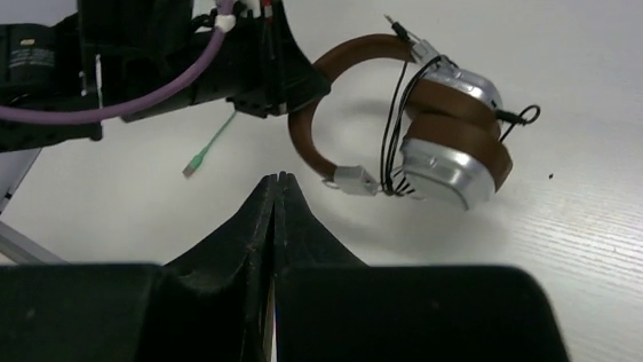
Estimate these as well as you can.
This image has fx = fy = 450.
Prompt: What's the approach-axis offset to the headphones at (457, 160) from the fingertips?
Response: ~0.099m

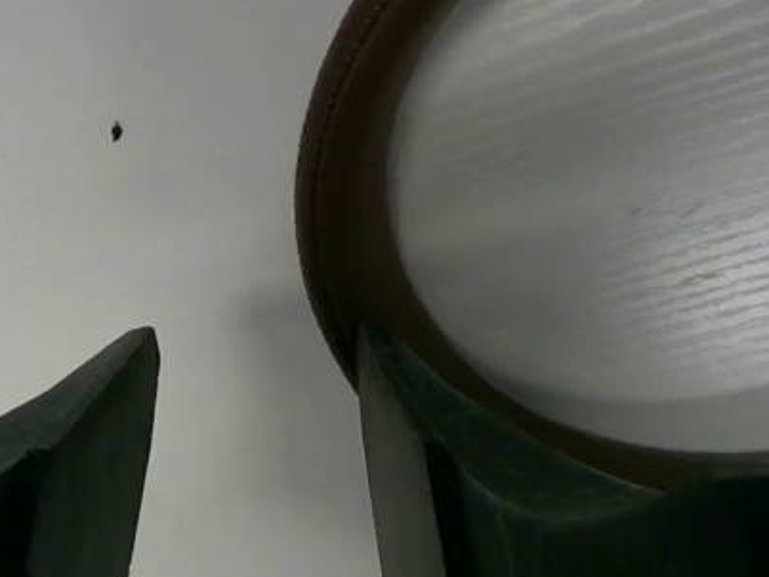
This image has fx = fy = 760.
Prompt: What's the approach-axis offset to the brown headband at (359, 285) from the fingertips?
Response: ~0.015m

